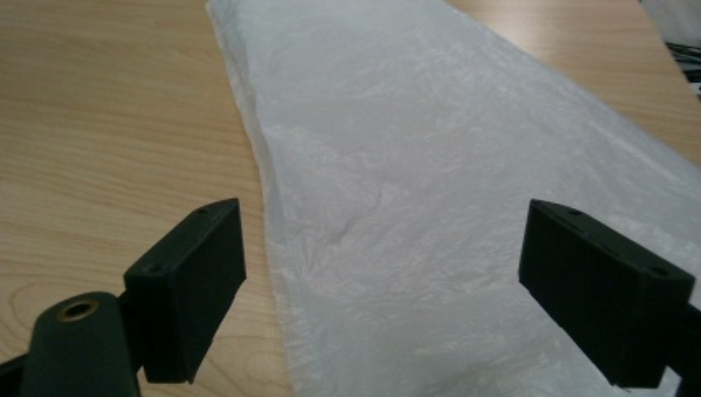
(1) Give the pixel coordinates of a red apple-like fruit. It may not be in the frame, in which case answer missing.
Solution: missing
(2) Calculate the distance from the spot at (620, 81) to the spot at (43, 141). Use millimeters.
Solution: 401 millimetres
